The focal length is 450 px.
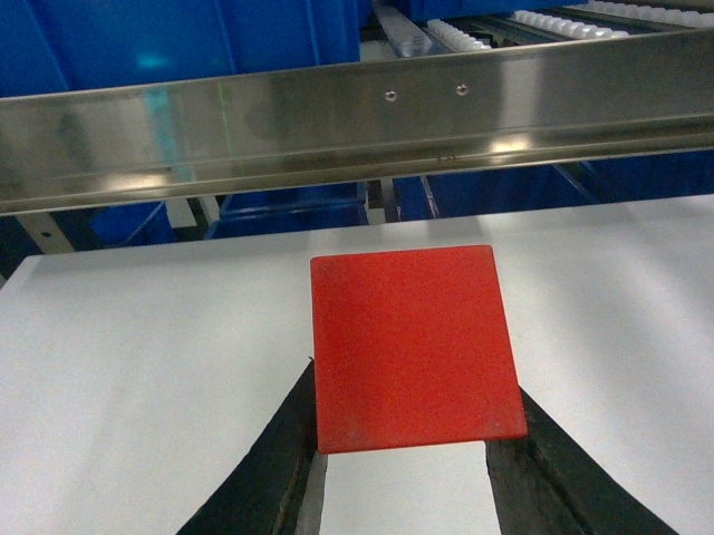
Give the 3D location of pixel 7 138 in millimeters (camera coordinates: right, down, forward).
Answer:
(-297, -116, 366)

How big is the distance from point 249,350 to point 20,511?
187mm

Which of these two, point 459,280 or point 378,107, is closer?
point 459,280

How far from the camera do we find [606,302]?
403mm

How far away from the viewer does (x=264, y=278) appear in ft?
1.496

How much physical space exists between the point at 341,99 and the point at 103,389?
31.2cm

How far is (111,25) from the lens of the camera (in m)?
0.335

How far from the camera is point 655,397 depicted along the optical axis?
334mm

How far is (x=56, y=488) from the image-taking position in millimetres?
318

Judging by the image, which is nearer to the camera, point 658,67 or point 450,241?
point 658,67

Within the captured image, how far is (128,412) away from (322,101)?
0.294 m

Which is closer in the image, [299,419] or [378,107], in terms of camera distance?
[299,419]

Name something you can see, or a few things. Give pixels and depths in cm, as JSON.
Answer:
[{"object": "magnetic block", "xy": [415, 349], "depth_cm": 7.4}, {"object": "shiny brushed-steel rail", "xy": [336, 124], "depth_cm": 37.4}, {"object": "matt white worktop", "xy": [146, 369], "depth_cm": 38.7}]

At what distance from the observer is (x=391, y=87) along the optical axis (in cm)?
35.7

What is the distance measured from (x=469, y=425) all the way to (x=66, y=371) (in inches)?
16.93

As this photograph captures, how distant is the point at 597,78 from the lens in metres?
0.366

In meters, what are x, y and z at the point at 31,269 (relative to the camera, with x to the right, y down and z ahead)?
(-0.375, -0.011, 0.496)

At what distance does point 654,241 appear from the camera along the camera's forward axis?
458 mm
